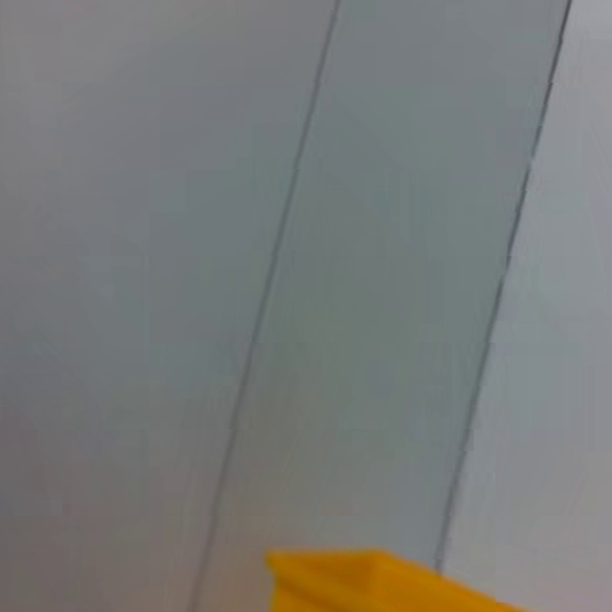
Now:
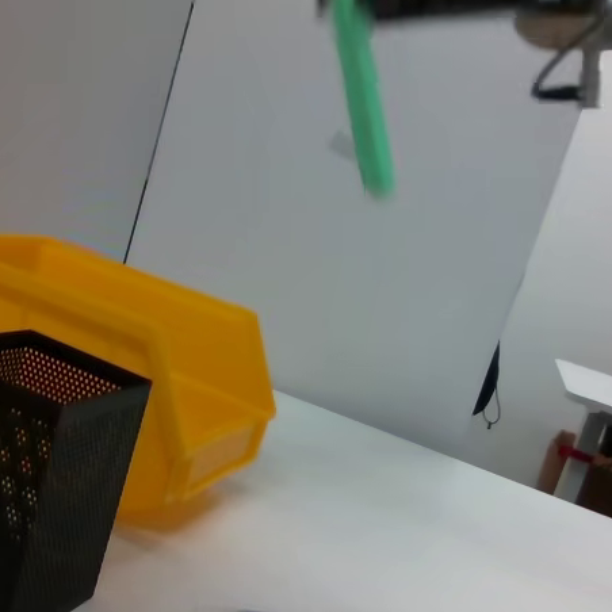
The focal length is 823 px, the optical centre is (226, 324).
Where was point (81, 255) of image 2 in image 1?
[412, 567]
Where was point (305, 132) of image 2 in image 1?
out of view
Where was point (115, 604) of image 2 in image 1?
out of view
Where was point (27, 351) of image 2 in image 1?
out of view
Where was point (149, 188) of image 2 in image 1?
[459, 481]
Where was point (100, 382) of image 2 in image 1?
out of view
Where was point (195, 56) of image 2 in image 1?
[501, 355]
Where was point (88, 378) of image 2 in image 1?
out of view
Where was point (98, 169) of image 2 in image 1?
[412, 468]
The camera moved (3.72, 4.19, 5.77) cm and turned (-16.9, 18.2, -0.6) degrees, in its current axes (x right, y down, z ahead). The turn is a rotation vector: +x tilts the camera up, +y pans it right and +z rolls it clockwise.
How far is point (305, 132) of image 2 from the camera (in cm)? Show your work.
In image 1: out of view, so can't triangulate
Depth ~ 83.8 cm
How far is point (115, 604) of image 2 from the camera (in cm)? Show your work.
In image 1: out of view, so can't triangulate
Depth ~ 39.4 cm
